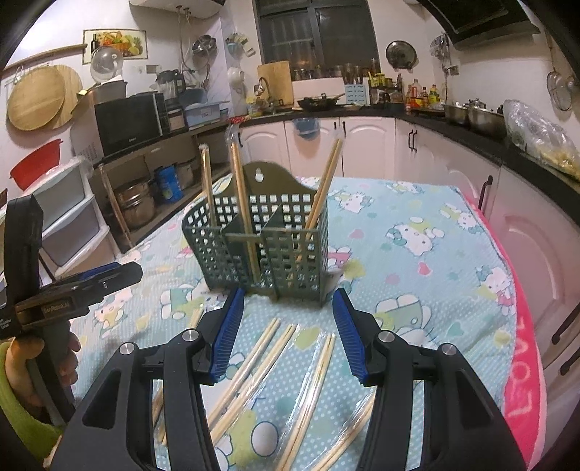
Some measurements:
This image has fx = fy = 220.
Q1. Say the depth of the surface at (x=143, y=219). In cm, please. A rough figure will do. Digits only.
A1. 90

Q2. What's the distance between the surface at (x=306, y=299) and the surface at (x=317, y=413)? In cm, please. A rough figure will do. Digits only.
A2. 15

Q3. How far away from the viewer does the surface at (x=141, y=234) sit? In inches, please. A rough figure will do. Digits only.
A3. 35

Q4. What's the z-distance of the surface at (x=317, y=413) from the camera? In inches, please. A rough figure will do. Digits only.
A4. 6

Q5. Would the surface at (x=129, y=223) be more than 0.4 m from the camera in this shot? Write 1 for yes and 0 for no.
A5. 1

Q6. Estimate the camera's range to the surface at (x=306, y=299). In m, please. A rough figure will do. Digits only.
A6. 0.28

